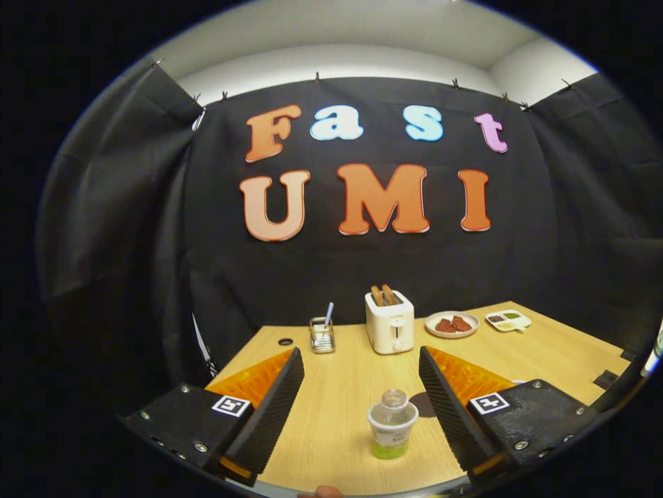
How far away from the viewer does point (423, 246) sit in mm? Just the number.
827
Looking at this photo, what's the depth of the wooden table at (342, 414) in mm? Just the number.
348
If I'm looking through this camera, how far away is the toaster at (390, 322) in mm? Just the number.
563
